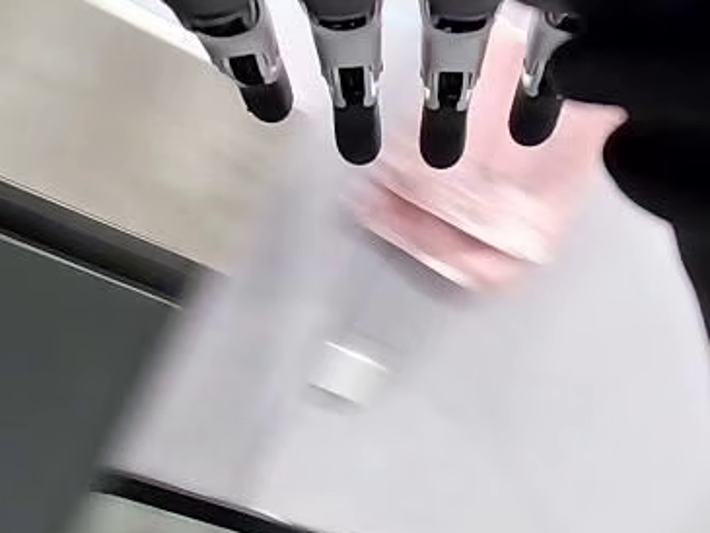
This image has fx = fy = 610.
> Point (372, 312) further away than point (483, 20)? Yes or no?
yes
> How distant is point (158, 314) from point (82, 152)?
Straight line: 10.8 cm.
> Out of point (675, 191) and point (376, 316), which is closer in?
Point (675, 191) is the nearer one.
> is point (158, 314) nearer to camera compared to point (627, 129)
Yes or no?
no
